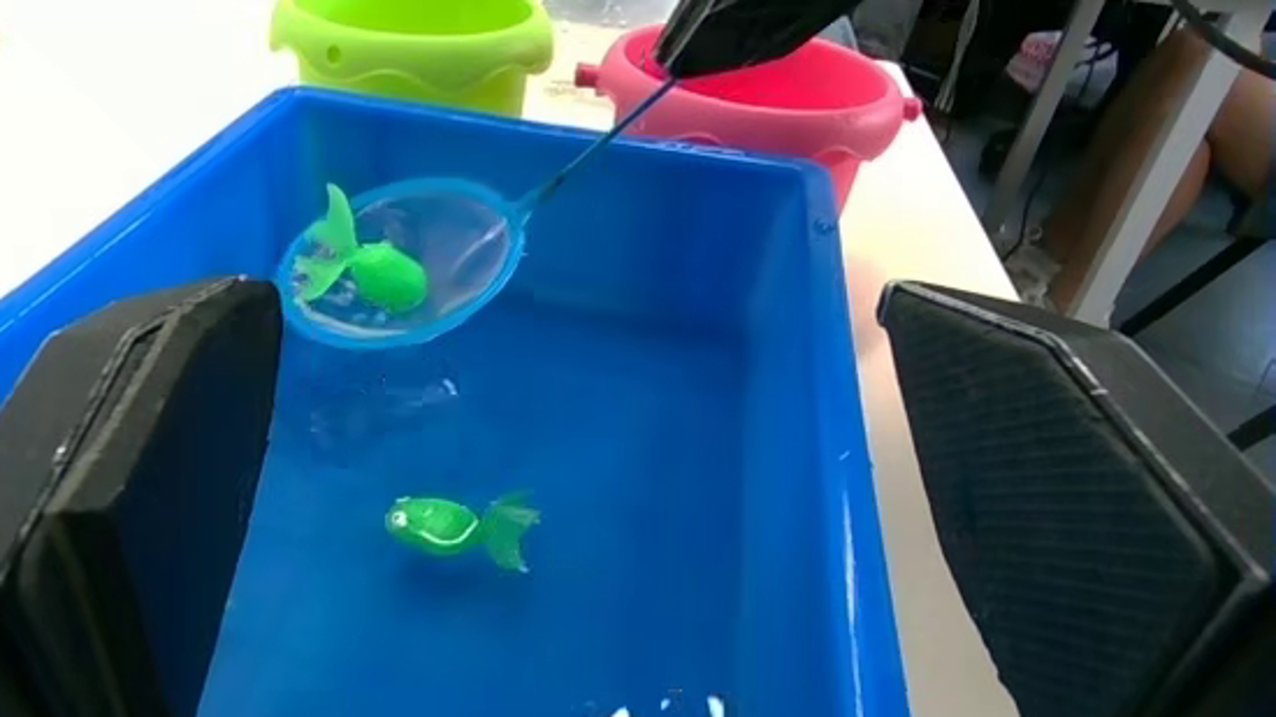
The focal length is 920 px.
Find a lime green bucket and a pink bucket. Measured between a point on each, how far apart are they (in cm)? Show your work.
Lime green bucket: pixel (469, 56), depth ≈ 33.9 cm
Pink bucket: pixel (736, 112), depth ≈ 27.7 cm
Difference in the image plane ≈ 9.3 cm
Depth difference = 33.9 - 27.7 = 6.2 cm
Distance = sqrt(difference in the image plane^2 + depth difference^2) = sqrt(9.3^2 + 6.2^2) = 11.2 cm
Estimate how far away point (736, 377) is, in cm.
30.6
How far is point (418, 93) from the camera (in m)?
0.341
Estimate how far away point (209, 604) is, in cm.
7.5
